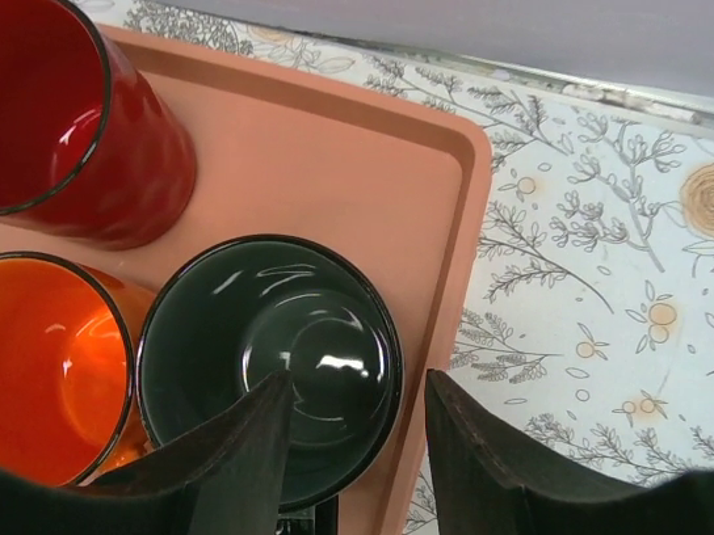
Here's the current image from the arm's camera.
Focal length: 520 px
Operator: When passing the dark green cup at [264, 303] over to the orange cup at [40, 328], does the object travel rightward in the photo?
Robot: no
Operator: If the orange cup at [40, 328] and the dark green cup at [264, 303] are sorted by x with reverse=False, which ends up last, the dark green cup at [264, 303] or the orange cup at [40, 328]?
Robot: the dark green cup
